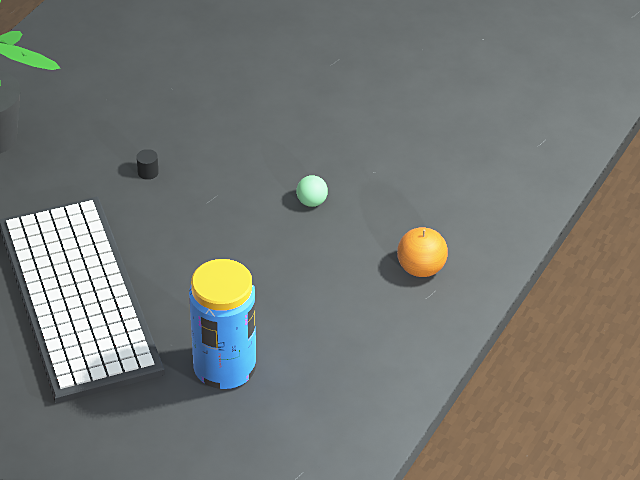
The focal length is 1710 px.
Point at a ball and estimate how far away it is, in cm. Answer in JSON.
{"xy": [312, 191], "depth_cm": 215.4}
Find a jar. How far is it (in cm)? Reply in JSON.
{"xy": [223, 323], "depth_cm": 188.5}
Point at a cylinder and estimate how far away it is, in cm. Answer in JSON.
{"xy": [147, 164], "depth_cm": 219.3}
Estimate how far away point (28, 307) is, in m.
2.038
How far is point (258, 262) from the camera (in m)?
2.114
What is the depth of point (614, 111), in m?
2.318
